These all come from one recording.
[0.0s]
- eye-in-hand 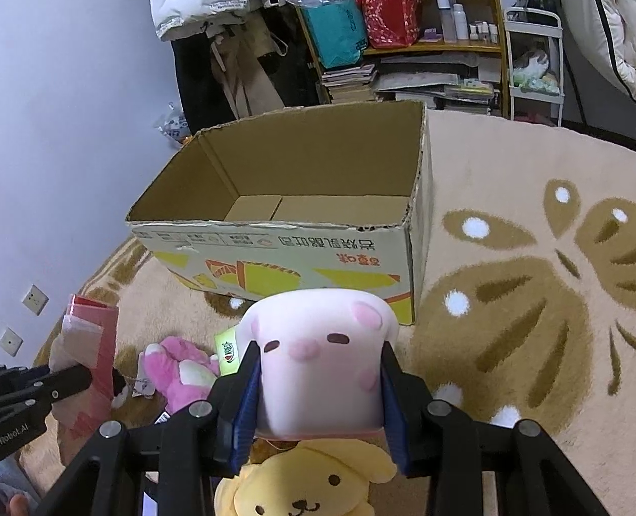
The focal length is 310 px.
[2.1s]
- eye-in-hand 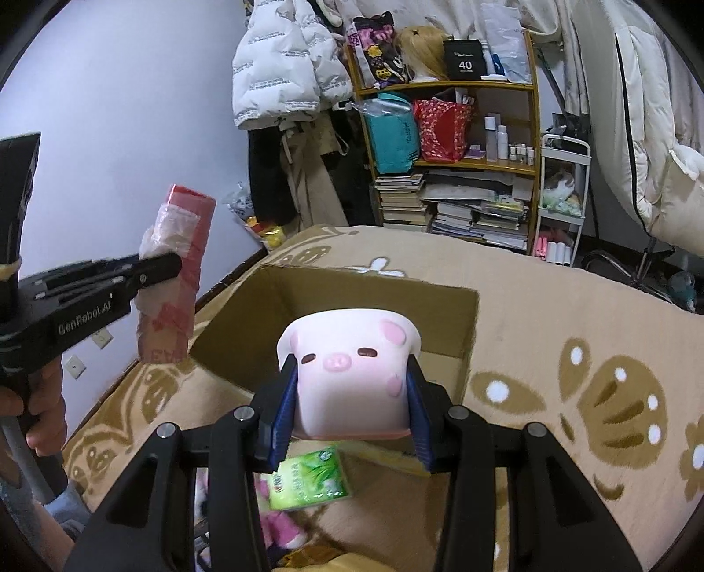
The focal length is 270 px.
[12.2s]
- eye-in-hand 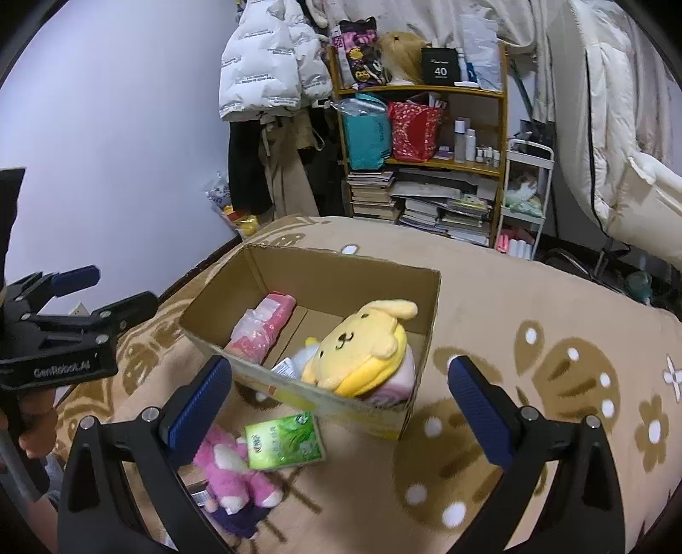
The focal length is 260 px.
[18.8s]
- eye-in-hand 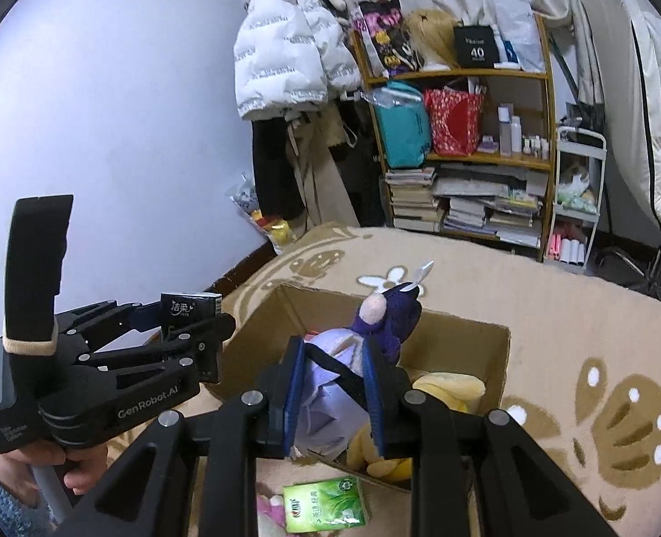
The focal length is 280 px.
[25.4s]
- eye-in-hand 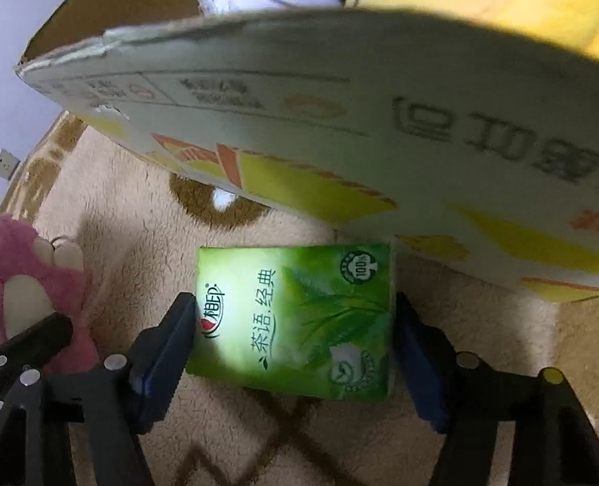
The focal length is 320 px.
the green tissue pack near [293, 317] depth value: 10.2 centimetres
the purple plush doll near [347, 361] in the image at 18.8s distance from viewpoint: 11.8 centimetres
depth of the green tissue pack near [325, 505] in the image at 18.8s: 18.2 centimetres
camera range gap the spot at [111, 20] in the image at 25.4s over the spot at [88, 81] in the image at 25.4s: 5.0 centimetres
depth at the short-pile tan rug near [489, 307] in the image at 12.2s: 34.4 centimetres
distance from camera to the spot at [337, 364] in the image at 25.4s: 9.5 centimetres
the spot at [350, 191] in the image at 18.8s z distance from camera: 118.6 centimetres
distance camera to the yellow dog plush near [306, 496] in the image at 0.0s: 13.2 centimetres
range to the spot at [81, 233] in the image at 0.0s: 94.4 centimetres
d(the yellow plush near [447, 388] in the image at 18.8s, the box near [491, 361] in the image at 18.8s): 10.1 centimetres
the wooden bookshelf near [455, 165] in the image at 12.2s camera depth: 90.2 centimetres
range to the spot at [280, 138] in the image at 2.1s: 93.6 centimetres
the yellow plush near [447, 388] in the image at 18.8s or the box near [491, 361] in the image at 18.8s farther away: the box
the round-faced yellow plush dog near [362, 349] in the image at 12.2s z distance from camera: 18.8 centimetres
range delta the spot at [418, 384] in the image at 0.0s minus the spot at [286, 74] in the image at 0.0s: -99.3 centimetres
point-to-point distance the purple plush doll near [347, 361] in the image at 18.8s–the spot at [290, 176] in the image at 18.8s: 106.3 centimetres
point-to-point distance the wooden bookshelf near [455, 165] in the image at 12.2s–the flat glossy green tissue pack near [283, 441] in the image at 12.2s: 105.6 centimetres
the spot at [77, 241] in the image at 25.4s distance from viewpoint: 17.8 centimetres
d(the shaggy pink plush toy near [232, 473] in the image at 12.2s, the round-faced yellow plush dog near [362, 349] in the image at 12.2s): 16.3 centimetres
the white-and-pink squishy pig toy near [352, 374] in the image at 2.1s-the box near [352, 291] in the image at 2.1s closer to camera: the white-and-pink squishy pig toy
